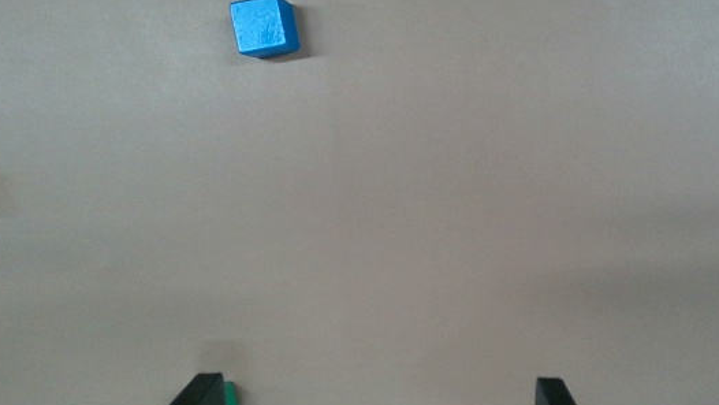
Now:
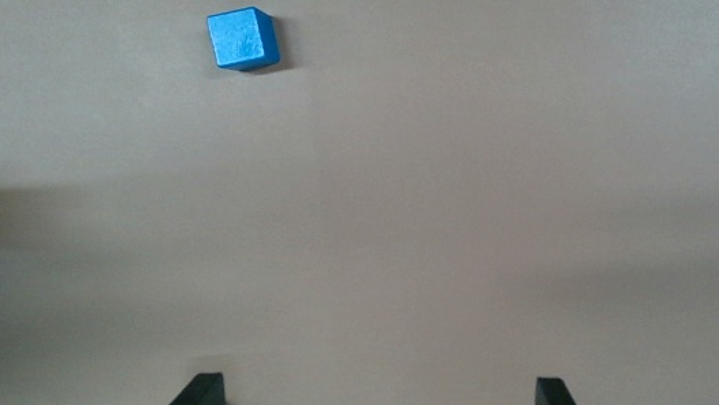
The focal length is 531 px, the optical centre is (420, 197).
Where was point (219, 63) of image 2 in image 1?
[240, 50]
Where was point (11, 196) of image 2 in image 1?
[30, 177]
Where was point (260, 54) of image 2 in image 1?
[281, 41]
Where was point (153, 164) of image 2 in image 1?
[171, 149]
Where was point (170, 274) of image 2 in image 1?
[184, 258]
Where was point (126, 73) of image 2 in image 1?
[147, 57]
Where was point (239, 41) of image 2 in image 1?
[261, 28]
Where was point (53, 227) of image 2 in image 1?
[71, 209]
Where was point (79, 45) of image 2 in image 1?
[101, 29]
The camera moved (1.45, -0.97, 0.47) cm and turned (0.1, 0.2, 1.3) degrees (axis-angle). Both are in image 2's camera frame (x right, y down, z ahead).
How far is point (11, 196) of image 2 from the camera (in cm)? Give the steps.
Same point in image 1: (30, 177)
Lens distortion: small
Without the rotation = (30, 177) rotated by (-0.1, -0.2, -1.3) degrees = (27, 187)
Shift in x = 27 - 11 = 16 px
Pixels from centre = 27 - 420 = -393 px
Depth = (focal length · move right - pixels from centre · move ahead) / shift = (531 · 1.45 - (-393) · 0.47) / 16 = (769.95 - (-184.71)) / 16 = 954.66 / 16 = 59.7 cm
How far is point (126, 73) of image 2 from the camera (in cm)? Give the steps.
Same point in image 1: (147, 57)
Lens distortion: small
Without the rotation = (147, 57) rotated by (-0.1, -0.2, -1.3) degrees = (142, 64)
Shift in x = 142 - 126 = 16 px
Pixels from centre = 142 - 420 = -278 px
Depth = (focal length · move right - pixels from centre · move ahead) / shift = (531 · 1.45 - (-278) · 0.47) / 16 = (769.95 - (-130.66)) / 16 = 900.61 / 16 = 56.3 cm
